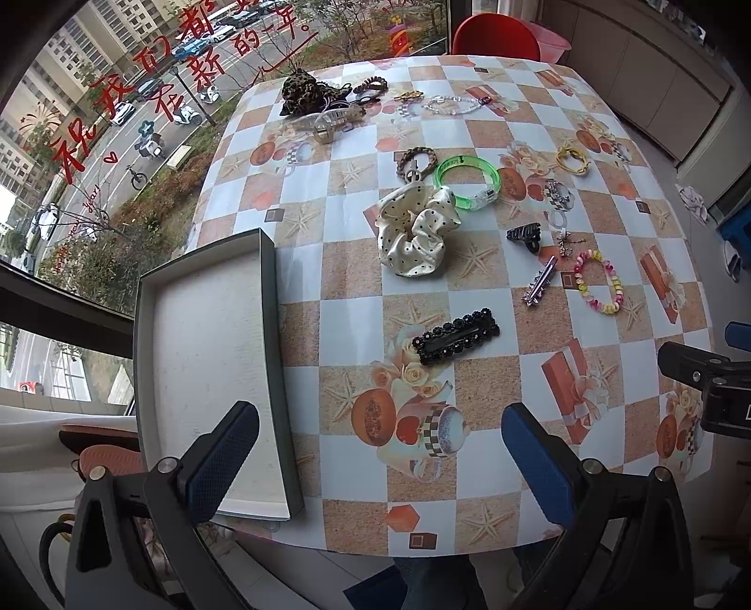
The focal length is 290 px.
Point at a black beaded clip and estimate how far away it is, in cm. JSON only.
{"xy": [455, 336], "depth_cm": 26.3}
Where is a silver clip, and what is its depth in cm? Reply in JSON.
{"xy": [539, 281], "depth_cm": 25.9}
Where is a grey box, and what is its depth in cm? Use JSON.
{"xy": [206, 370], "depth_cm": 28.9}
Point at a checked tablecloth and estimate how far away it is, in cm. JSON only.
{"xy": [489, 385], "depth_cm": 25.2}
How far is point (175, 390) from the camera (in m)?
0.290
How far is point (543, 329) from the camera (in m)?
0.256
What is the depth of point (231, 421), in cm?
8.8
